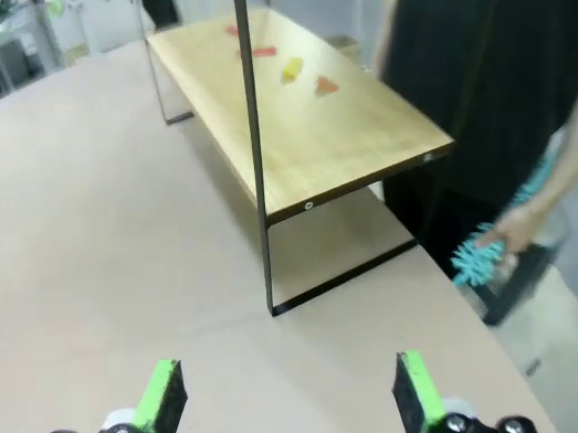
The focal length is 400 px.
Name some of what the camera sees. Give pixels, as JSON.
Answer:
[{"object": "teal brush", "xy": [479, 259]}]

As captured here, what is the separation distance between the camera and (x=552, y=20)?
0.381 meters

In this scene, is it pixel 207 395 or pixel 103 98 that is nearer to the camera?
pixel 207 395

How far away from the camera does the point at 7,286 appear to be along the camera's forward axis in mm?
442

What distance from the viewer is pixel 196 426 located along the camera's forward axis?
0.342 metres

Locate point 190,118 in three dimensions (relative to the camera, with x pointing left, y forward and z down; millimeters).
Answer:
(167, 659, -170)

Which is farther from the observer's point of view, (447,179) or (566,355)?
(566,355)

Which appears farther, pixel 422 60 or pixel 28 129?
pixel 28 129

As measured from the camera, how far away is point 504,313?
1269 millimetres

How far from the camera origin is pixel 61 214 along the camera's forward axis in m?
0.524

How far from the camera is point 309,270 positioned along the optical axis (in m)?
0.459

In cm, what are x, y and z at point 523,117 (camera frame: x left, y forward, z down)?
(-33.3, 48.9, -14.4)

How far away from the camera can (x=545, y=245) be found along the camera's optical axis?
102.1 centimetres

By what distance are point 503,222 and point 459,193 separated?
9.1 centimetres

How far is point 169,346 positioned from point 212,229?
0.162 metres

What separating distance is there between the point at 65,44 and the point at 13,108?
246.1cm

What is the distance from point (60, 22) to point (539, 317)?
3562 mm

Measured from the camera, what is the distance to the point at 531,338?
1.289m
